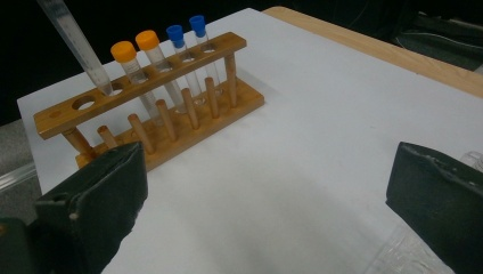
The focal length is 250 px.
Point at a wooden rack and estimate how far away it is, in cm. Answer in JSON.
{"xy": [166, 139], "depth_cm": 30.0}
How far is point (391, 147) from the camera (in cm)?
28.4
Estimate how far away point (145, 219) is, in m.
0.25
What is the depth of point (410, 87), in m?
0.35
